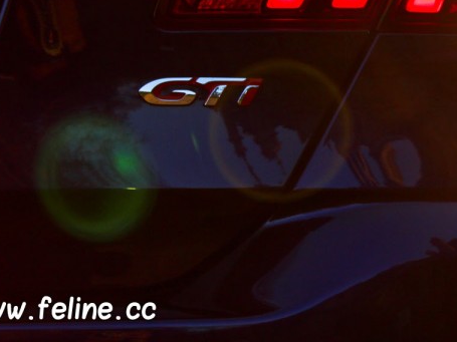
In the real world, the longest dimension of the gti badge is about 0.4 feet.
